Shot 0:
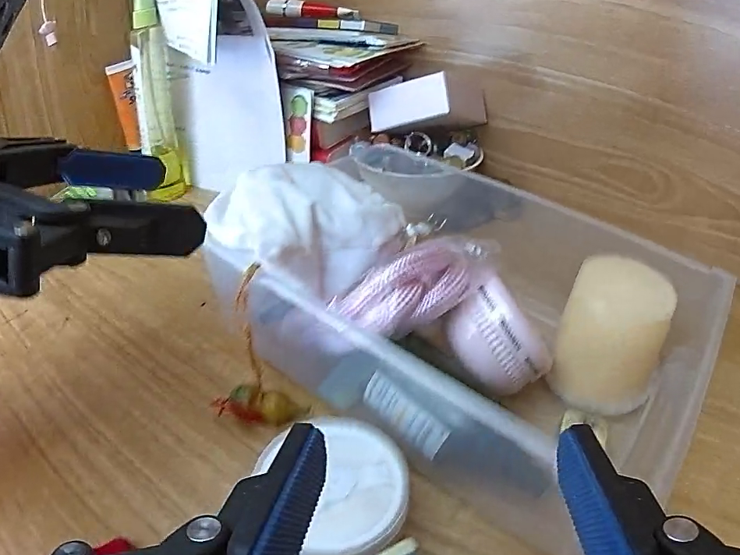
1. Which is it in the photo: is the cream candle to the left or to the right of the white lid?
right
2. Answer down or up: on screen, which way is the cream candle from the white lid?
up
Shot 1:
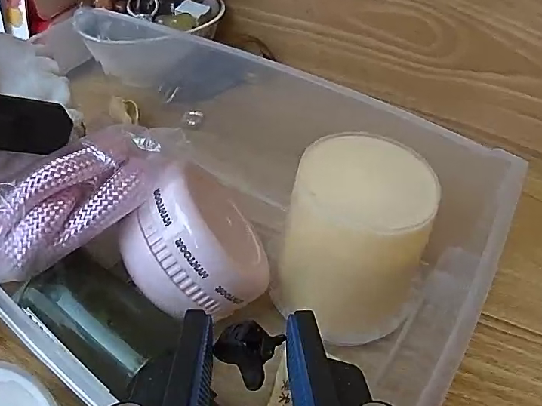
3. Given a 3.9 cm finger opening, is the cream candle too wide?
yep
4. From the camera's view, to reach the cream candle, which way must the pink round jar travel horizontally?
right
